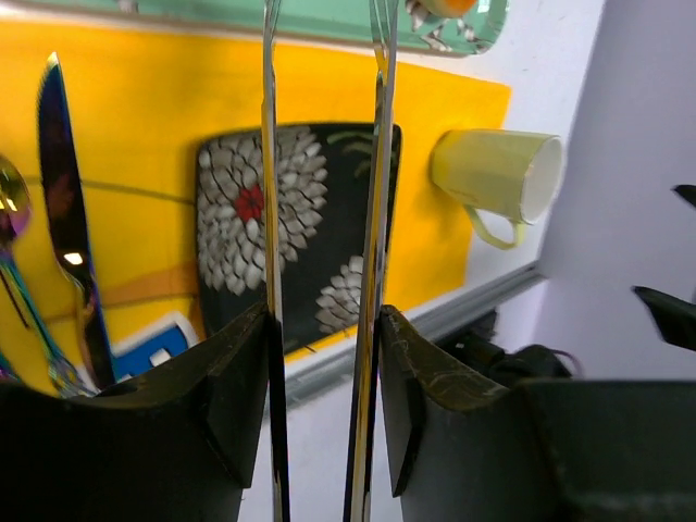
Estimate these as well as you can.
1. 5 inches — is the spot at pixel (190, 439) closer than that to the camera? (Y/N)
Y
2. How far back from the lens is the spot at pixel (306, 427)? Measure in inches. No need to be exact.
18 inches
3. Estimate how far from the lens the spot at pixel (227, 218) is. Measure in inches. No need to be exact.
12 inches
